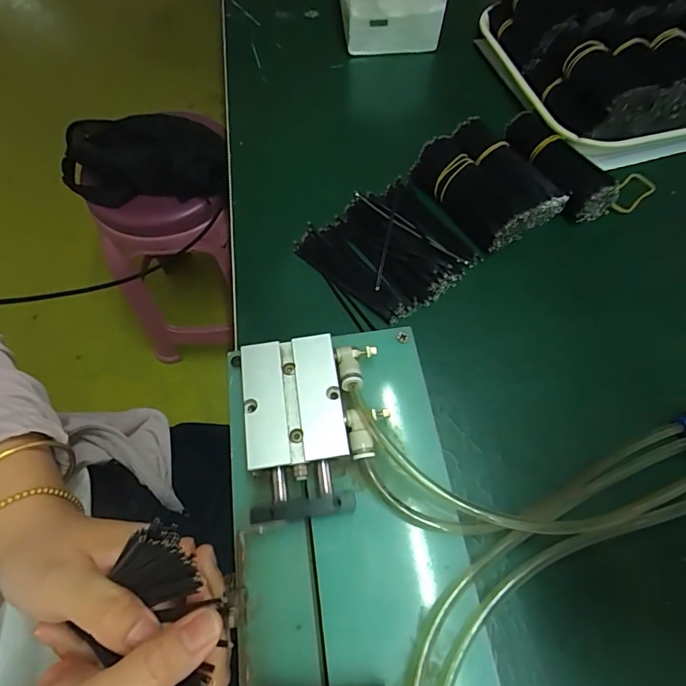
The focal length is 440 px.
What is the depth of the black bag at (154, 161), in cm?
73.3
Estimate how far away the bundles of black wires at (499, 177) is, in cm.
34.6
